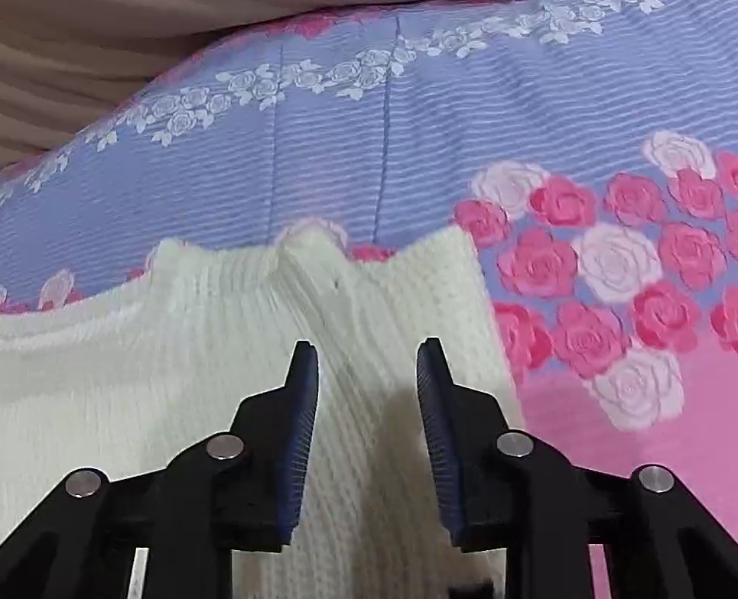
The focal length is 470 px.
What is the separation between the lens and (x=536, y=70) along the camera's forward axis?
0.25 meters

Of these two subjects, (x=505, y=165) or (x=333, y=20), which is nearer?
(x=505, y=165)

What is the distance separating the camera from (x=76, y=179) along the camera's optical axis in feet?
1.05

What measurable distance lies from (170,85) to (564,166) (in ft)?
1.03

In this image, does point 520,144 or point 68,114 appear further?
point 68,114

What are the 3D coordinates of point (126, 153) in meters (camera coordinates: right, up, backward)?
(-0.185, 0.107, -0.315)

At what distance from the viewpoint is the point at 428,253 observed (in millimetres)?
177

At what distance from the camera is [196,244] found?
10.22 inches

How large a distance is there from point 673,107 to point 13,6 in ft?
1.81

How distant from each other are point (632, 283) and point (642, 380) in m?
0.04

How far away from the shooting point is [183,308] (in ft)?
0.72

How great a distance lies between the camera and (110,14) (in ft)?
1.08

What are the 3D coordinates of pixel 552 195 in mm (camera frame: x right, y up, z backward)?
(85, 46, -203)

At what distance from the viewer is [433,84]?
0.877 feet

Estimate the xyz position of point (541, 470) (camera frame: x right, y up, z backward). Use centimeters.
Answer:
(3.0, -3.1, -7.6)

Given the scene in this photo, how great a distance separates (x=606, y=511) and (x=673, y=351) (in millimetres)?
108

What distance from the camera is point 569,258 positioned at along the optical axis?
0.18 metres

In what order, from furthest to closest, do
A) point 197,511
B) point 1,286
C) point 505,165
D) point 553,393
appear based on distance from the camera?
1. point 1,286
2. point 505,165
3. point 553,393
4. point 197,511

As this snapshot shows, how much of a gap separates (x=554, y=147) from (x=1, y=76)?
0.56 metres

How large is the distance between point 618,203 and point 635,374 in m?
0.08

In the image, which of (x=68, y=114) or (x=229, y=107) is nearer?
(x=229, y=107)

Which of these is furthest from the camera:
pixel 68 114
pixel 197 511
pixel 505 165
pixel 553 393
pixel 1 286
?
pixel 68 114

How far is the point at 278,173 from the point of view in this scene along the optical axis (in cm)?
27.0
